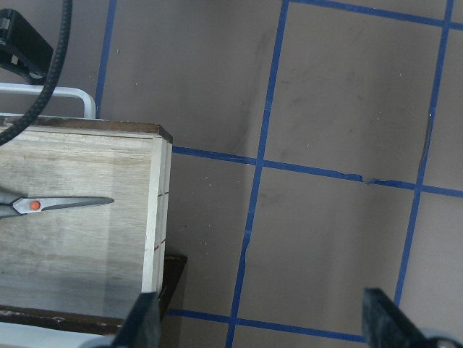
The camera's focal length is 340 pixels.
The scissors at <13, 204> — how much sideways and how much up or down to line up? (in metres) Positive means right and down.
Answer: -0.254, -0.004
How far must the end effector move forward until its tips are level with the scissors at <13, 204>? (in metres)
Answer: 0.204
